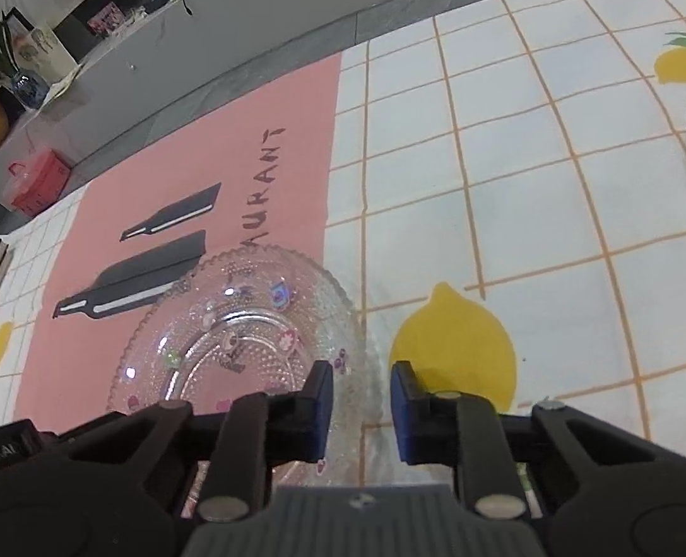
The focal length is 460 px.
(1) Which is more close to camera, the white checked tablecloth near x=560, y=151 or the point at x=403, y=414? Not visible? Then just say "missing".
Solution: That would be the point at x=403, y=414.
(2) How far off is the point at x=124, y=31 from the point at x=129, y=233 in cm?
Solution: Approximately 145 centimetres.
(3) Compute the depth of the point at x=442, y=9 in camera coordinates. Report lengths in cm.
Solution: Depth: 104 centimetres.
